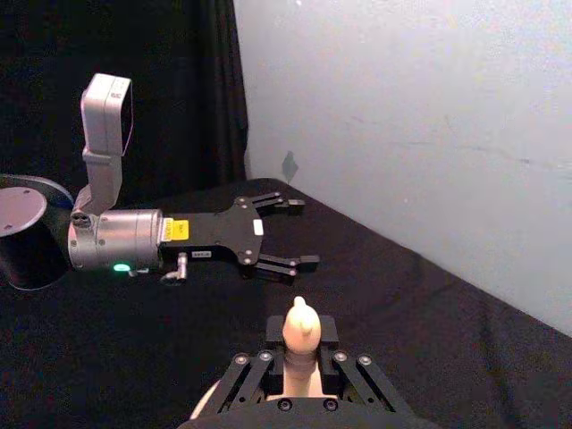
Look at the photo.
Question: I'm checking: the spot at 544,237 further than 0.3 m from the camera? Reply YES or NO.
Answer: YES

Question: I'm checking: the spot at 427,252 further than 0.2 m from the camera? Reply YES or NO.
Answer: YES

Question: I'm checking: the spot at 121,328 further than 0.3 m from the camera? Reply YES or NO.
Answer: YES

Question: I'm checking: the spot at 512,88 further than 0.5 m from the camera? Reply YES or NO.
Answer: NO

